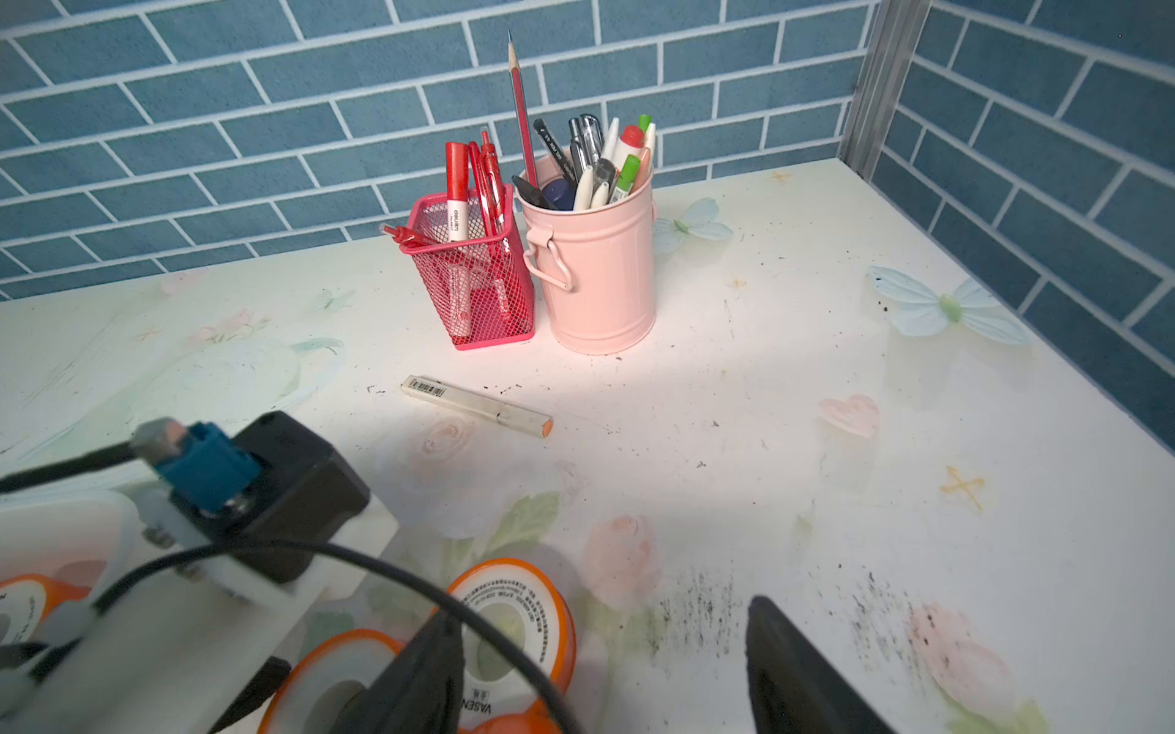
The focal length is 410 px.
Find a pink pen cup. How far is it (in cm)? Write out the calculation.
Position in the image: (589, 248)
Endpoints: (535, 275), (652, 262)
Size in the image = √((652 - 535)² + (275 - 262)²) = 118 px
Physical size ≈ 8.6 cm
Distance from the camera = focal length × physical size / size in the image = 410 × 8.6 / 118 = 29.9 cm
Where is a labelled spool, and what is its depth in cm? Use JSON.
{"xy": [503, 587], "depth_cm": 20.8}
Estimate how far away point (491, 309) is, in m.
0.339
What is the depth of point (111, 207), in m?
0.488
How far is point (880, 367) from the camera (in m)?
0.303
